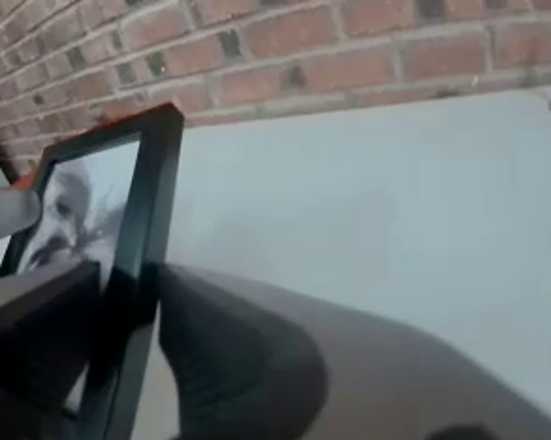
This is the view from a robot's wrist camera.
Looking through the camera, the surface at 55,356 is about 7.7 cm away.
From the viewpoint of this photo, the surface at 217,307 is 8.9 cm away.
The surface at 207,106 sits 39.3 cm from the camera.
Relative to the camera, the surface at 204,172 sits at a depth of 31.6 cm.
